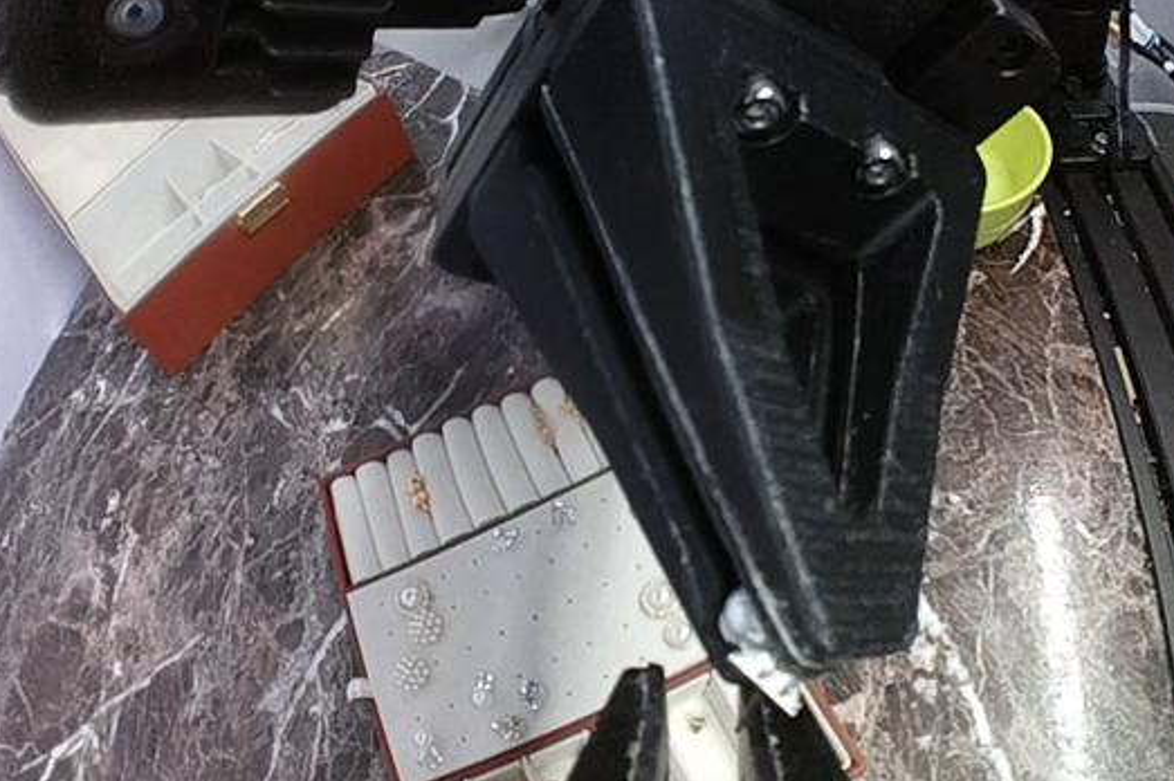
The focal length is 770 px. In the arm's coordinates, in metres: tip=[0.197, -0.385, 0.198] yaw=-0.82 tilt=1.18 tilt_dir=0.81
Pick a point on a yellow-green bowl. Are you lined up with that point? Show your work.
Yellow-green bowl: pixel (1015, 158)
Going straight down, the gripper lands at: (704, 694)
Gap right in the picture ≈ 0.148 m
Gap up in the picture ≈ 0.275 m
Picture right, in the arm's axes = (cos(yaw), sin(yaw)) = (cos(-0.82), sin(-0.82)) = (0.682, -0.731)
Picture up, in the arm's axes = (-sin(yaw), cos(yaw)) = (0.731, 0.682)
Move = gap right × picture right + gap up × picture up = 0.148 × (0.682, -0.731) + 0.275 × (0.731, 0.682) = (0.302, 0.079) m
Target = tip + move = (0.197, -0.385) + (0.302, 0.079) = (0.499, -0.306) m
Distance to move = √(0.302² + 0.079²) = 0.312 m
Lined up (within 0.02 m)? 0.312 ≥ 0.02, so no
